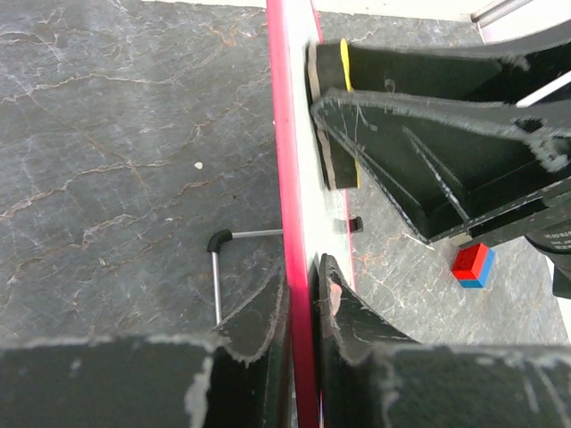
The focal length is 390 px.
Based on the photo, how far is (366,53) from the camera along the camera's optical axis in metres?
0.176

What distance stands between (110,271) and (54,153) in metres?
0.093

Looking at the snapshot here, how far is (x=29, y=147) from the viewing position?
278mm

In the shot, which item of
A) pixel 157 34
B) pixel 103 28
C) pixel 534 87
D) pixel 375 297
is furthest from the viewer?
pixel 375 297

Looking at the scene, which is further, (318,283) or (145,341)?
(318,283)

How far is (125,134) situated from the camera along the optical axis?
0.314 metres

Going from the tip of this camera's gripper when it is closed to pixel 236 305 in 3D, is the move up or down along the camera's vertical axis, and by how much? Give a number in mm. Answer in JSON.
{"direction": "down", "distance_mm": 62}

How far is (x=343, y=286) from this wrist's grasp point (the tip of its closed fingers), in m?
0.039

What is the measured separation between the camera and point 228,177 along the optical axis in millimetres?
360

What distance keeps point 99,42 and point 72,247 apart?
163mm

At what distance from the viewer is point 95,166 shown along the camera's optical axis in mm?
299

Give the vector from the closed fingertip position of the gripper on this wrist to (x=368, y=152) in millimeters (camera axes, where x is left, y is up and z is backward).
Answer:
(-27, 45, -15)

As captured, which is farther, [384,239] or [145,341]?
[384,239]

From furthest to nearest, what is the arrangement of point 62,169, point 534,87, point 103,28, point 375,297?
point 375,297
point 103,28
point 62,169
point 534,87

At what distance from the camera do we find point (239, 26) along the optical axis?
392mm

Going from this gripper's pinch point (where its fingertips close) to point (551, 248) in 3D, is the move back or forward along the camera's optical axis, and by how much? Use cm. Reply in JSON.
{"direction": "forward", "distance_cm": 2.8}

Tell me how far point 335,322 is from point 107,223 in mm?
257

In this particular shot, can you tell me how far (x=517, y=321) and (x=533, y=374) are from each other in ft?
2.373

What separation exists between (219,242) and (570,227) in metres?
0.255

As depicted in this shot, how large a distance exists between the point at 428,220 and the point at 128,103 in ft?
0.849

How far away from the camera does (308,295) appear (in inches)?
4.20

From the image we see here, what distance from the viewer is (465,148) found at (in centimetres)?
14.6

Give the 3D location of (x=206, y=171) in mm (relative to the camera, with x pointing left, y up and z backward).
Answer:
(70, 38, -349)

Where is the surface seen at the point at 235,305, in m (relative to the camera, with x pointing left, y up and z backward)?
(0.043, -0.081, -0.345)

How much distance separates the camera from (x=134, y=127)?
319 millimetres

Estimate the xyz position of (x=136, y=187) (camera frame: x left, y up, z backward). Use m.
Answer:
(0.117, 0.021, -0.313)

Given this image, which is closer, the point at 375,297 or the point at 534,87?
the point at 534,87
